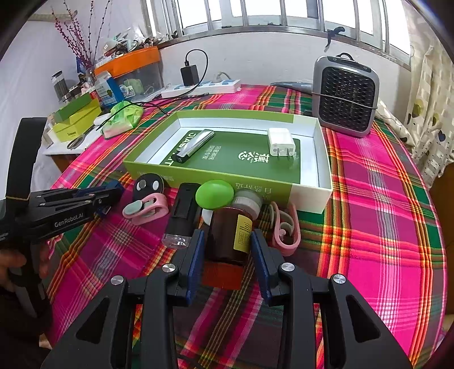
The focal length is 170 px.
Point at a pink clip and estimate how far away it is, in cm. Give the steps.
Position in the image: (158, 208)
Edge pixels: (141, 199), (151, 221)
Apparent size = √((151 - 141)² + (221 - 199)²) = 24 px
Actual size ≈ 2.5 cm
Distance from the camera = focal length · actual size / apparent size = 170 · 2.5 / 24 = 17.7 cm
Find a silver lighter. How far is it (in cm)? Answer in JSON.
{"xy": [186, 151], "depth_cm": 22.9}
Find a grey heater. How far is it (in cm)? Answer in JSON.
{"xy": [346, 86], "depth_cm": 18.4}
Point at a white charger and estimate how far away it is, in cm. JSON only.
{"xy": [281, 142], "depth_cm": 20.3}
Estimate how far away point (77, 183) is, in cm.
24.8
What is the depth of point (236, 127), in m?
0.270
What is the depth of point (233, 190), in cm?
14.9
